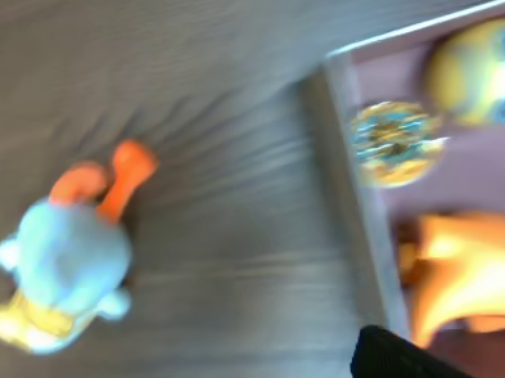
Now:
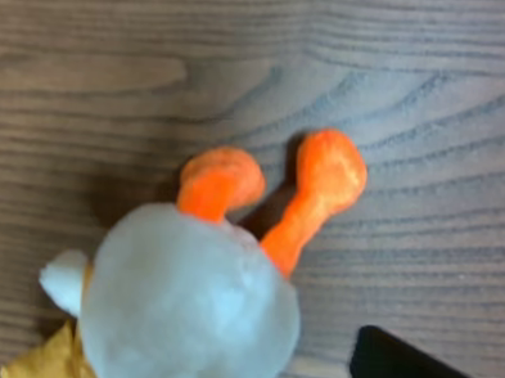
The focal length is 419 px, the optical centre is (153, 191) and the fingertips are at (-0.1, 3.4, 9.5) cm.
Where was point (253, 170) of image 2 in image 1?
[96, 170]
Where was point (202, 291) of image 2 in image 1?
[58, 239]
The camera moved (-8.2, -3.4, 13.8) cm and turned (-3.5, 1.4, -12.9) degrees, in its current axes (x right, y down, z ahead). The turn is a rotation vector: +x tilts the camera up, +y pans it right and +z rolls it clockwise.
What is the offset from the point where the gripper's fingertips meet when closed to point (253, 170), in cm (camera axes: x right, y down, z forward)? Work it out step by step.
Match in image 1: (96, 170)
Lens distortion: small
Corrected for the turn = (96, 170) rotated by (3.5, -1.4, 12.9) degrees = (94, 131)
Disparity in x = 94 - 253 = -159 px
Pixels from centre = 94 - 153 = -59 px
Depth = (focal length * move right - pixels from centre * move ahead) / disparity = (419 * (-8.2) - (-59) * 13.8) / (-159) = (-3435.8 - (-814.2)) / (-159) = -2621.6 / (-159) = 16.5 cm
Right of the camera = (x - centre x) * depth / focal length = (253 - 153) * 16.5 / 419 = 3.9 cm
Down from the camera = (y - centre y) * depth / focal length = (170 - 191) * 16.5 / 419 = -0.8 cm
From the fingertips = (right, down, depth) - fingertips = (3.9, -0.8, 16.5) - (-0.1, 3.4, 9.5) = (4.0, -4.2, 7.0) cm
Between the fingers? no
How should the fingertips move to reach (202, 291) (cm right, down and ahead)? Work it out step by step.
Match in image 1: (58, 239)
Lens distortion: small
Corrected for the turn = (58, 239) rotated by (3.5, -1.4, 12.9) degrees = (42, 190)
Disparity in x = 42 - 202 = -160 px
Pixels from centre = 42 - 153 = -111 px
Depth = (focal length * move right - pixels from centre * move ahead) / disparity = (419 * (-8.2) - (-111) * 13.8) / (-160) = (-3435.8 - (-1531.8)) / (-160) = -1904 / (-160) = 11.9 cm
Right of the camera = (x - centre x) * depth / focal length = (202 - 153) * 11.9 / 419 = 1.4 cm
Down from the camera = (y - centre y) * depth / focal length = (291 - 191) * 11.9 / 419 = 2.8 cm
From the fingertips = (right, down, depth) - fingertips = (1.4, 2.8, 11.9) - (-0.1, 3.4, 9.5) = (1.5, -0.6, 2.4) cm
Between the fingers? no
